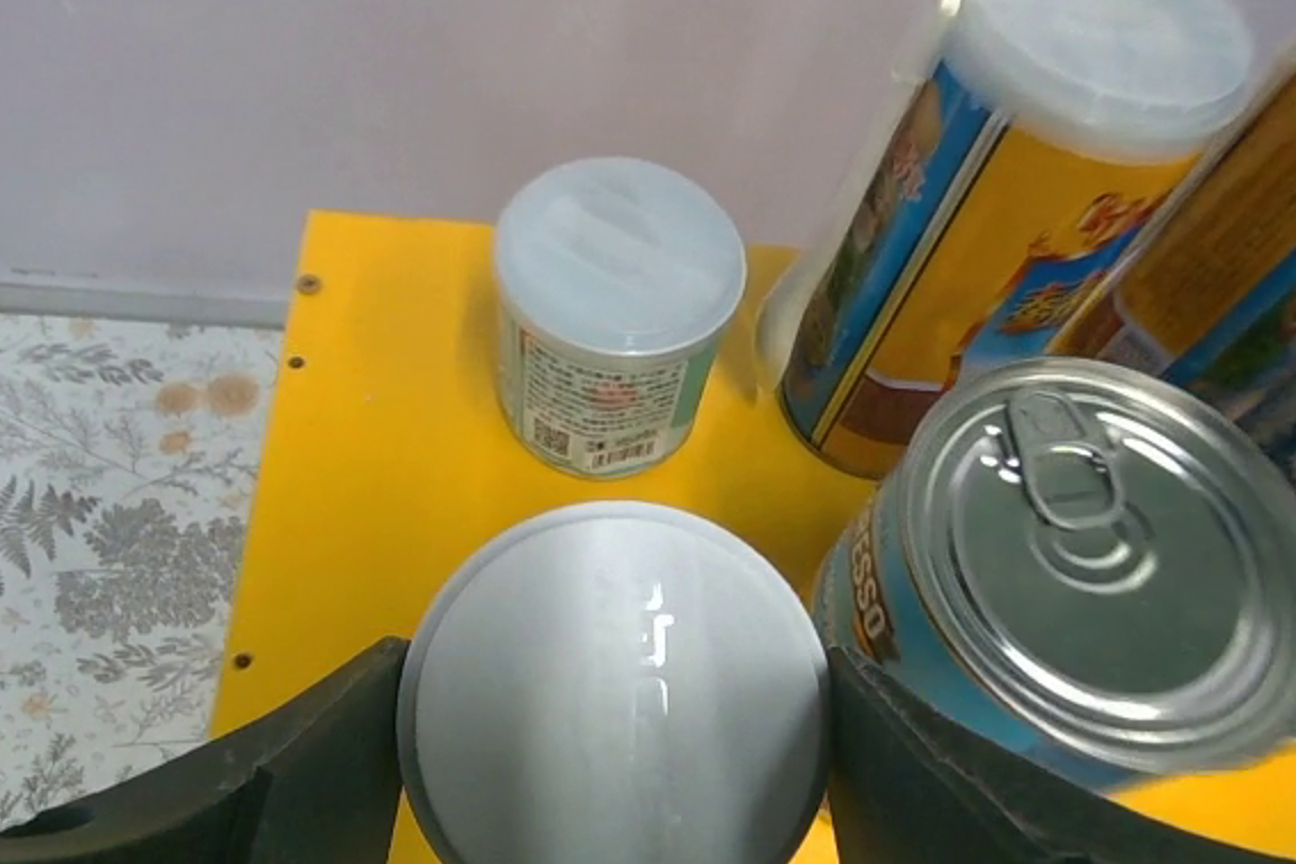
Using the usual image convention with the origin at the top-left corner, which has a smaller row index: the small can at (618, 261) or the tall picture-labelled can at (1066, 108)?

The tall picture-labelled can

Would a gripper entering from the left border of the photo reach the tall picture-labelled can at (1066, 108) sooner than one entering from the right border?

No

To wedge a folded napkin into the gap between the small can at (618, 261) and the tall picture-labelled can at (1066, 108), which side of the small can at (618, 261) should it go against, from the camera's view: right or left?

Right

